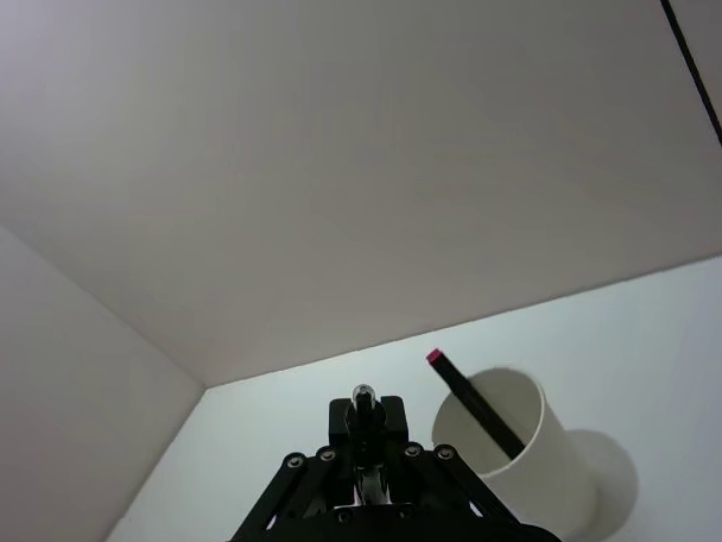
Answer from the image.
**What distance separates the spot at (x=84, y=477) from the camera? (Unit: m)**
0.813

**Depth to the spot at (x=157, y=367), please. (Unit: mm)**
932

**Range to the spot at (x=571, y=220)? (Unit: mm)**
454

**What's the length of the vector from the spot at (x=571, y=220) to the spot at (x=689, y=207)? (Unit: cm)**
9.4

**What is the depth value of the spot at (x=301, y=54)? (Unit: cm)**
41.4

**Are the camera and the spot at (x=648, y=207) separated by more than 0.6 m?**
No

